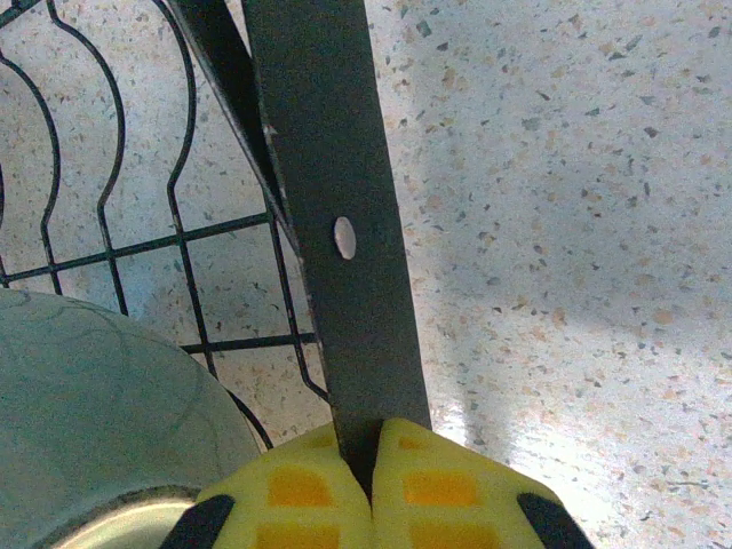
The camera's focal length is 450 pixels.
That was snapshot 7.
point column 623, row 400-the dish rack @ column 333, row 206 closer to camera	The dish rack @ column 333, row 206
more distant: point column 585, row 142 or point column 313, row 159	Point column 585, row 142
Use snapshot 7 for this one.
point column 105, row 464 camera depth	83 mm
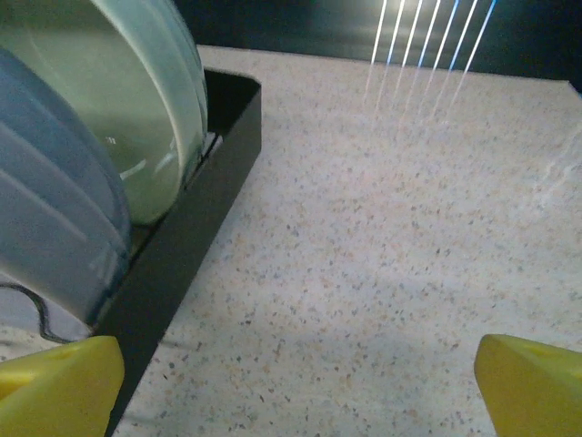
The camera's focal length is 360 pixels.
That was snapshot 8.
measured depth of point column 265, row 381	173 mm
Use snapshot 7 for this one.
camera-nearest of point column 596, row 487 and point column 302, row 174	Point column 302, row 174
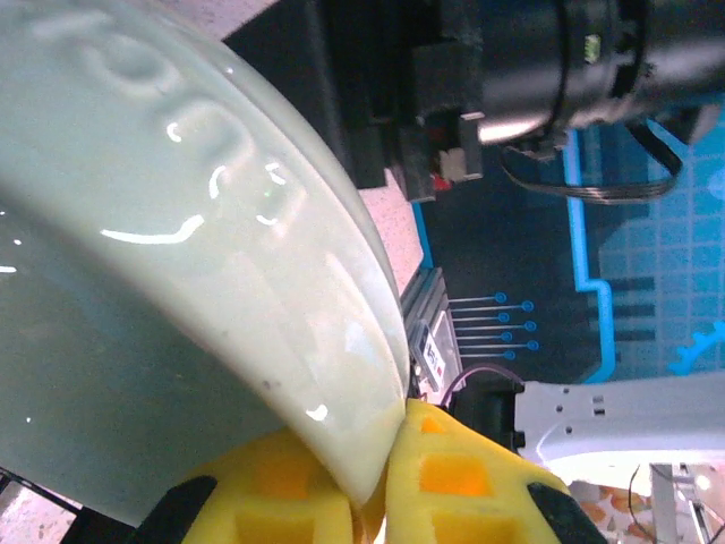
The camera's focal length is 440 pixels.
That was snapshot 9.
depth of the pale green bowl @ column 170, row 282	47 mm
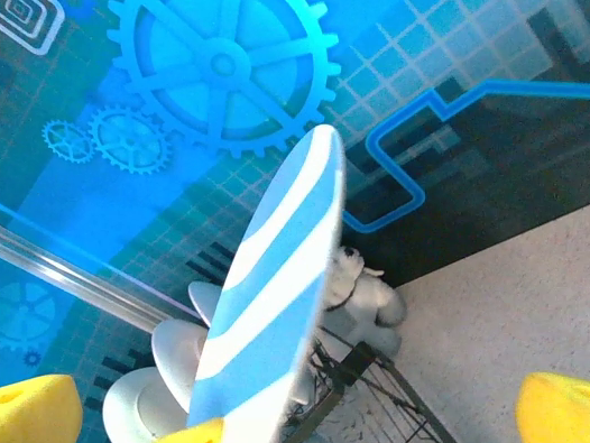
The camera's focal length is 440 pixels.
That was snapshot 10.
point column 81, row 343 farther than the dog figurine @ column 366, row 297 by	152 mm
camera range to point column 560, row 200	623 mm
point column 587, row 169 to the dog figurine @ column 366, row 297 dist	361 mm
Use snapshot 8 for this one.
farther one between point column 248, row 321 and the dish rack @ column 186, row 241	Point column 248, row 321
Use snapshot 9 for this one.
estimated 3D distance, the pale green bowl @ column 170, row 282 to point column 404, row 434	50 mm
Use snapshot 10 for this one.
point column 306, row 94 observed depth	563 mm
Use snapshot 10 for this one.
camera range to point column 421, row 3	468 mm
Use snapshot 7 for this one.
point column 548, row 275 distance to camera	121 mm
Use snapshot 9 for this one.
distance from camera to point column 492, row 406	389 mm
